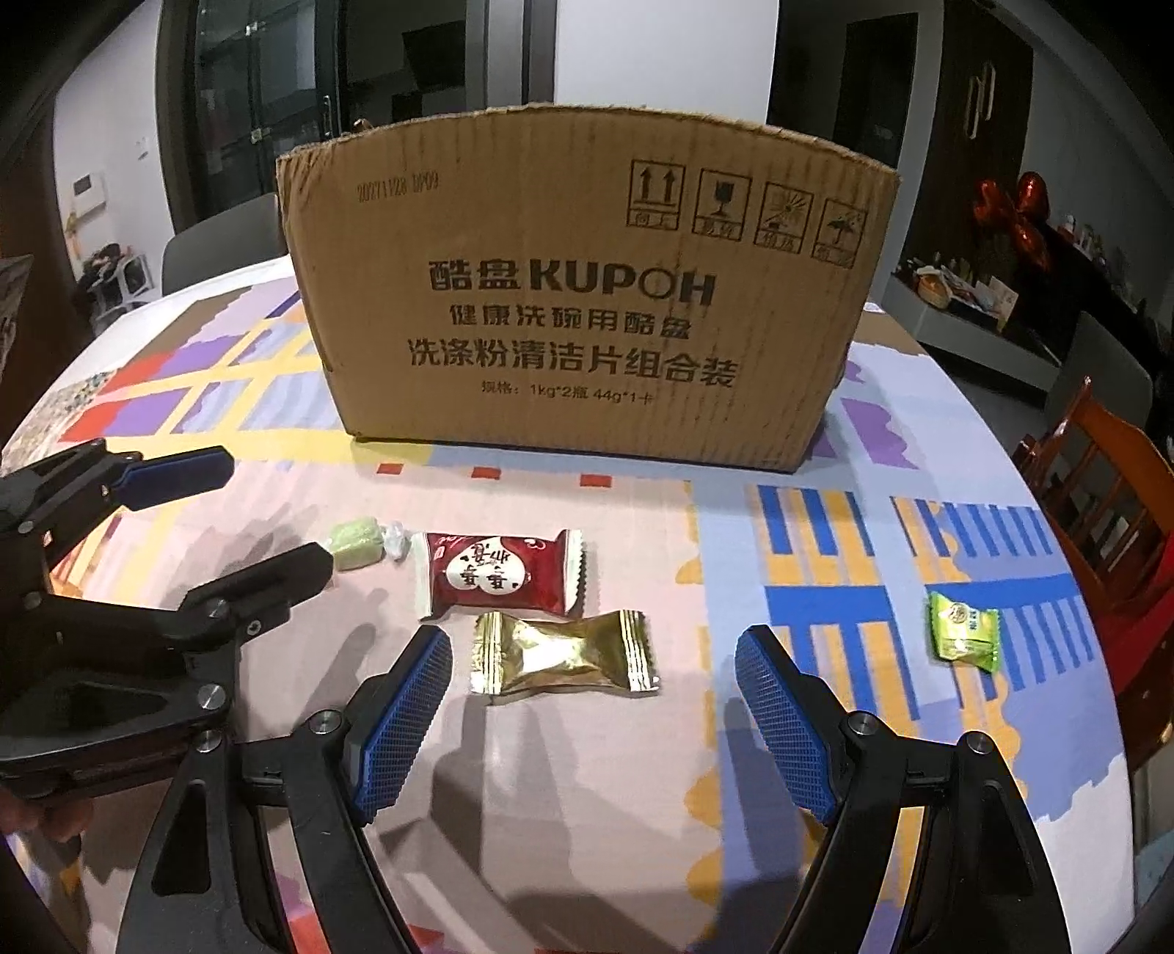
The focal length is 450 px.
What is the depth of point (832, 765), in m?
0.07
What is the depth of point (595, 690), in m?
0.14
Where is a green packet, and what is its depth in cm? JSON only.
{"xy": [963, 634], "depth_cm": 13.9}
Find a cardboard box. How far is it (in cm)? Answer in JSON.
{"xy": [646, 282], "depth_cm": 14.2}
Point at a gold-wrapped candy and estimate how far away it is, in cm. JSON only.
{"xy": [605, 650], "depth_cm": 14.3}
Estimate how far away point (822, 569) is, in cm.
17.5
